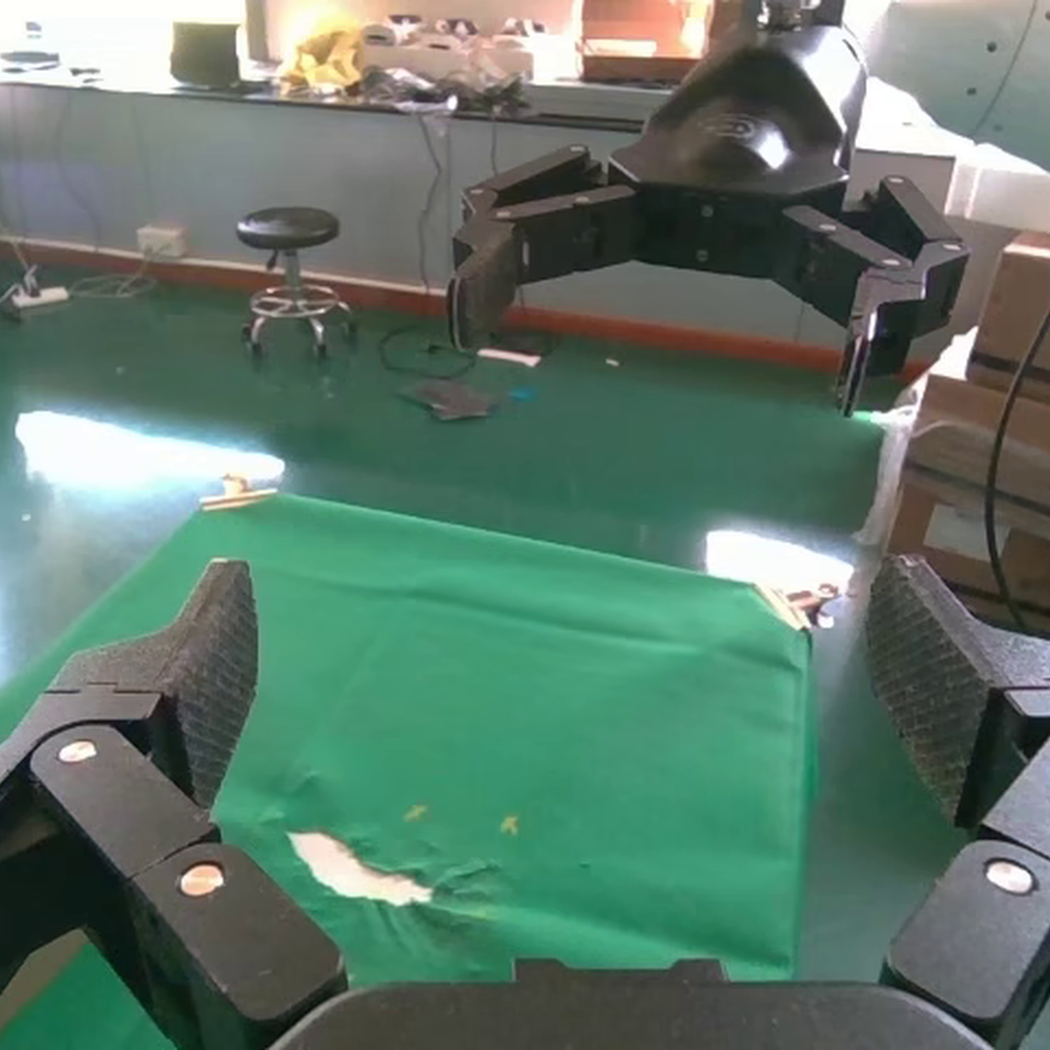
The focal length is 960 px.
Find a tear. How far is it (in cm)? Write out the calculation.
Position in the image: (331, 862)
Edges: (291, 842), (409, 905)
Size in pixels = √((409 − 291)² + (905 − 842)²) = 134 px
Physical size ≈ 8.8 cm
Depth = focal length × physical size ÷ size in pixels = 960 × 8.8 ÷ 134 = 63.0 cm
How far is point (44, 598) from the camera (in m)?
2.072
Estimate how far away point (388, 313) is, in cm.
356.6
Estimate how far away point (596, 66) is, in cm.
305.5
